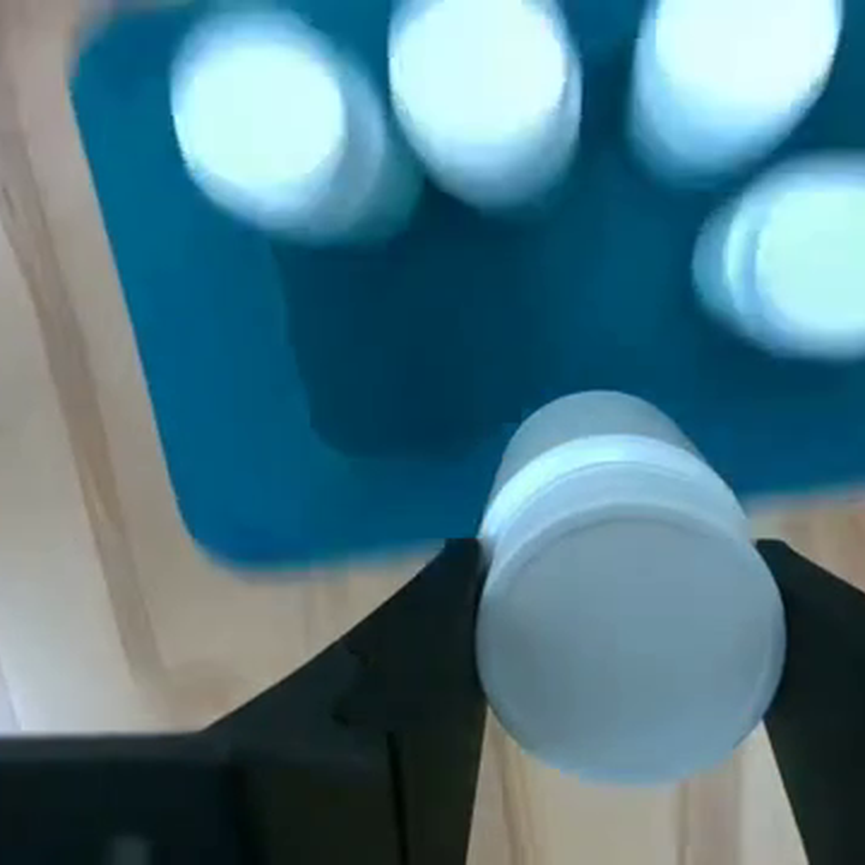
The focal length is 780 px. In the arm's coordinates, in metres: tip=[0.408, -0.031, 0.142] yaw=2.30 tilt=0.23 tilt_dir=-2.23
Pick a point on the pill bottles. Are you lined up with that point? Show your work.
Pill bottles: pixel (628, 611)
Going straight down, the gripper lands at: (619, 575)
Error right in the image ≈ 0.001 m
Error up in the image ≈ 0.002 m
Image right, in the arm's axes = (cos(yaw), sin(yaw)) = (cos(2.30), sin(2.30)) = (-0.666, 0.746)
Image up, in the arm's axes = (-sin(yaw), cos(yaw)) = (-0.746, -0.666)
Move = error right × image right + error up × image up = 0.001 × (-0.666, 0.746) + 0.002 × (-0.746, -0.666) = (-0.002, -0.001) m
Target = tip + move = (0.408, -0.031) + (-0.002, -0.001) = (0.406, -0.032) m
Distance to move = √((-0.002)² + (-0.001)²) = 0.002 m
Lined up (within 0.02 m)? 0.002 < 0.02, so yes
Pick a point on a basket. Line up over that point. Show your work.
Basket: pixel (565, 361)
Going straight down, the gripper lands at: (619, 575)
Error right in the image ≈ -0.010 m
Error up in the image ≈ 0.028 m
Image right, in the arm's axes = (cos(yaw), sin(yaw)) = (cos(2.30), sin(2.30)) = (-0.666, 0.746)
Image up, in the arm's axes = (-sin(yaw), cos(yaw)) = (-0.746, -0.666)
Move = error right × image right + error up × image up = -0.010 × (-0.666, 0.746) + 0.028 × (-0.746, -0.666) = (-0.014, -0.026) m
Target = tip + move = (0.408, -0.031) + (-0.014, -0.026) = (0.394, -0.057) m
Distance to move = √((-0.014)² + (-0.026)²) = 0.030 m
Lined up already (within 0.02 m)? 0.030 ≥ 0.02, so no
